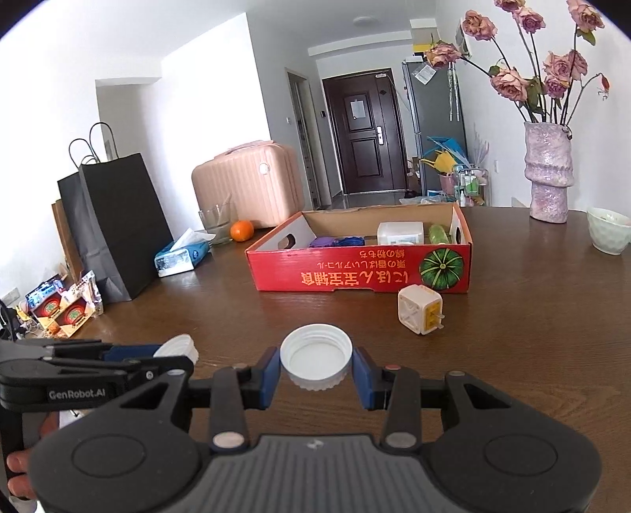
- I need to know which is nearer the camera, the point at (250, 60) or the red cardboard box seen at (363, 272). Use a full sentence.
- Comparing how far the point at (250, 60) and the red cardboard box seen at (363, 272) are from the camera, the nearer is the red cardboard box seen at (363, 272).
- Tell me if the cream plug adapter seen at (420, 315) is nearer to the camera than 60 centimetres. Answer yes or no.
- yes
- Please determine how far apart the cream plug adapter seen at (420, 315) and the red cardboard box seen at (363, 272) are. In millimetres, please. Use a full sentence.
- The straight-line distance between the cream plug adapter seen at (420, 315) and the red cardboard box seen at (363, 272) is 119 millimetres.
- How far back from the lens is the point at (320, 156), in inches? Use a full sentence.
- Measured from the camera, the point at (320, 156) is 157.7 inches away.
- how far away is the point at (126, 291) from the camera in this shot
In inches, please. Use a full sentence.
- Looking through the camera, the point at (126, 291) is about 21.4 inches away.
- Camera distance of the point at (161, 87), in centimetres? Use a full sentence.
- From the viewpoint of this photo, the point at (161, 87) is 268.4 centimetres away.
